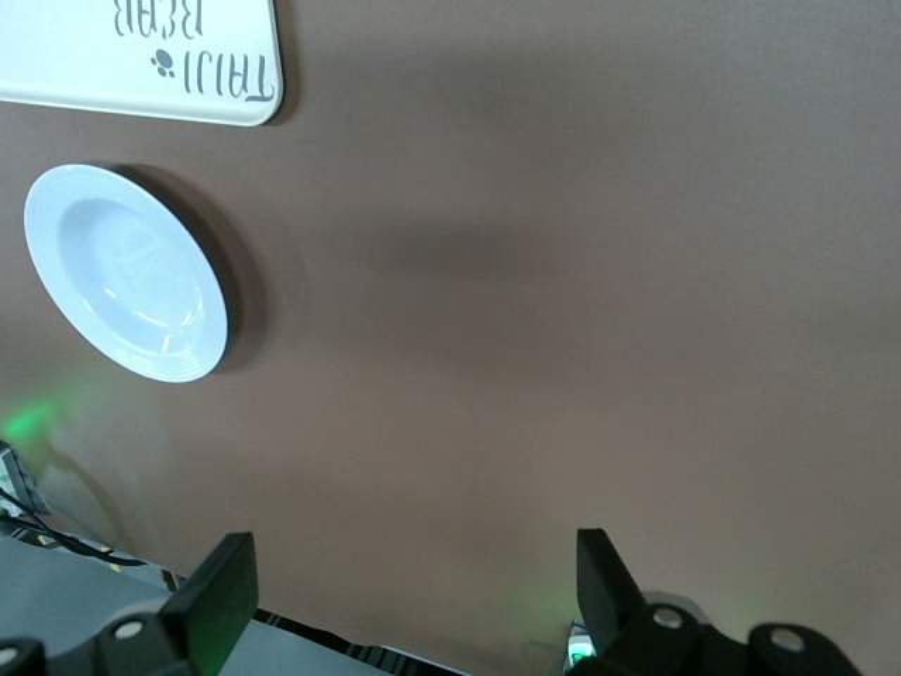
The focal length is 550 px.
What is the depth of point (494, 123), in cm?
35.9
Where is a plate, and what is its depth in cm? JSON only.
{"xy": [120, 264], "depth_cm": 52.2}
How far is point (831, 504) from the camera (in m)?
0.424
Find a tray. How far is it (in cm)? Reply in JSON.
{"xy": [176, 59], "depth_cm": 40.5}
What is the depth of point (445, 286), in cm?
43.5
